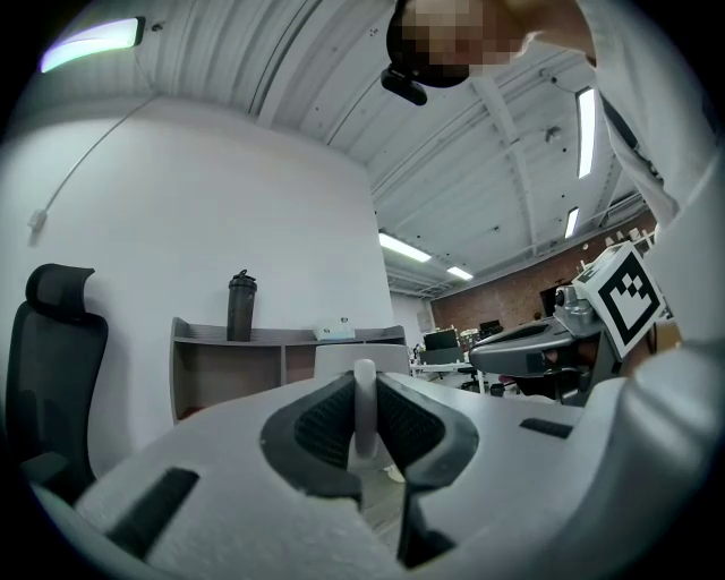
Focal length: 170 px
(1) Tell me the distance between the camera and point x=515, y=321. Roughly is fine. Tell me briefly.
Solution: Point x=515, y=321 is at a depth of 11 ft.
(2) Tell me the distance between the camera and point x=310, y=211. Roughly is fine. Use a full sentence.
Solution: Judging by eye, point x=310, y=211 is 3 ft from the camera.
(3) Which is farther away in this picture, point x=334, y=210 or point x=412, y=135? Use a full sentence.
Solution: In terms of distance to the camera, between point x=334, y=210 and point x=412, y=135 the larger belongs to point x=412, y=135.
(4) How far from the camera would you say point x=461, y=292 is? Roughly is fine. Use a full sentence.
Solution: From the viewpoint of this photo, point x=461, y=292 is 15 ft away.
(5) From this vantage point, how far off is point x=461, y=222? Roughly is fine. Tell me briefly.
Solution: In camera coordinates, point x=461, y=222 has a depth of 8 ft.
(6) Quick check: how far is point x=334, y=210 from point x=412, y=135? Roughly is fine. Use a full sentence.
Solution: The real-world distance between point x=334, y=210 and point x=412, y=135 is approximately 4 ft.
